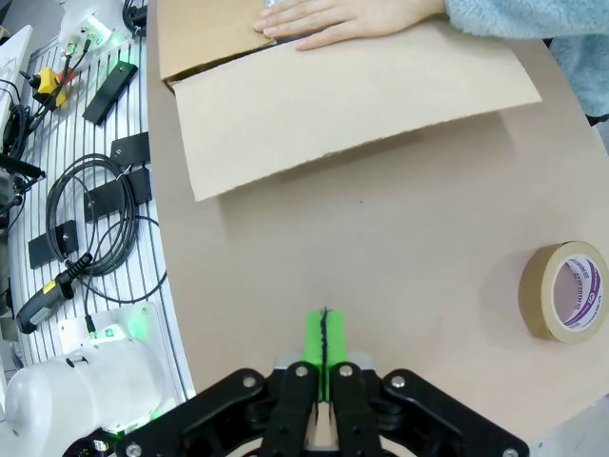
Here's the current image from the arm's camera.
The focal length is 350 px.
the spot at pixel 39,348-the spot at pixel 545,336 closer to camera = spot at pixel 545,336
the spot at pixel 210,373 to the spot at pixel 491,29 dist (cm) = 46
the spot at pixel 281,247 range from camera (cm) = 37
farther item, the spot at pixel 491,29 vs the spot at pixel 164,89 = spot at pixel 164,89
